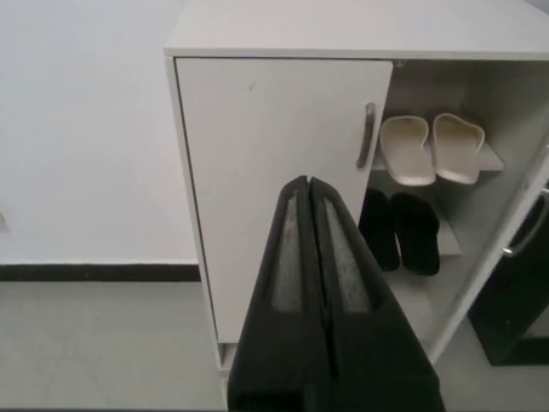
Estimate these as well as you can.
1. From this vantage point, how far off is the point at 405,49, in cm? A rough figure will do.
39 centimetres
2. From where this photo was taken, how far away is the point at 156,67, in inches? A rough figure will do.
25 inches
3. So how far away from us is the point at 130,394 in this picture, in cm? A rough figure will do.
81 centimetres
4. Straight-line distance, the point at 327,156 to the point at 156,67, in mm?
351 millimetres
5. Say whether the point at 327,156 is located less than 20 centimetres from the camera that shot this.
nope
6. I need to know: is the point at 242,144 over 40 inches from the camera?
nope
